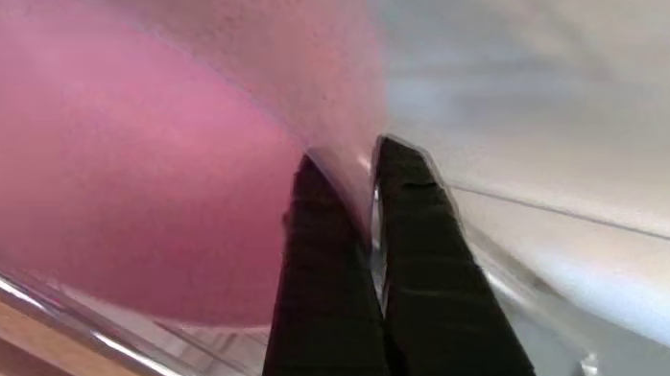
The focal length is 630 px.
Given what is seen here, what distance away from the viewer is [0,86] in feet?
0.549

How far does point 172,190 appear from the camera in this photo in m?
0.187

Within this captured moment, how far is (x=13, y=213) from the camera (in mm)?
175

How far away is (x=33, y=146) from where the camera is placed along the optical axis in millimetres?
174

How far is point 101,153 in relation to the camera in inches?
7.16

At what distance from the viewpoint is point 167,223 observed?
186 mm

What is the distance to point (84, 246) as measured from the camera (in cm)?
18.2

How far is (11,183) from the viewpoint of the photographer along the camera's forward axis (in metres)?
0.173

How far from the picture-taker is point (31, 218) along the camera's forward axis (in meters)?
0.177
